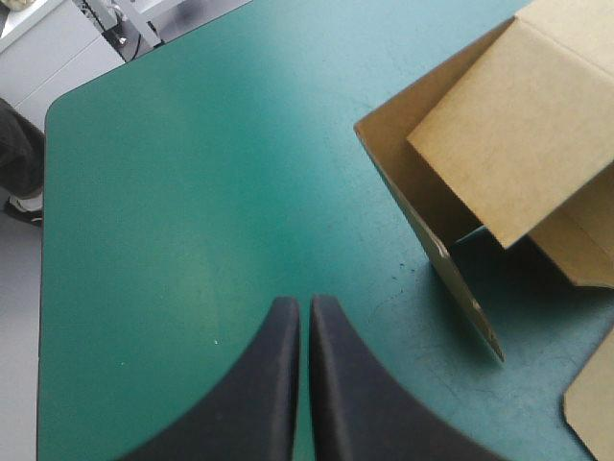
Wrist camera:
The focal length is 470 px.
1. The spot at (103, 321) further away than the spot at (182, 72)?
A. Yes B. No
B.
2. Is the spot at (228, 185) less than 200 mm away from where the picture was taken?
A. Yes B. No
B.
3. How far is the spot at (182, 72) from the spot at (218, 272)?
A. 309 mm B. 69 mm C. 33 mm D. 146 mm
A.
4. Which one is deeper in the image, the spot at (218, 272) or the spot at (97, 42)?
A. the spot at (218, 272) B. the spot at (97, 42)
B.
5. the depth at the spot at (137, 72)?
A. 341 mm B. 88 mm C. 671 mm D. 173 mm
C.
6. If you measured straight from the spot at (134, 316) to the spot at (228, 185) with a ruler, what would you get?
A. 161 mm B. 77 mm
A.
7. What's the 3D distance the spot at (103, 321) to the spot at (137, 72)?
A. 1471 mm B. 179 mm C. 361 mm D. 729 mm
C.
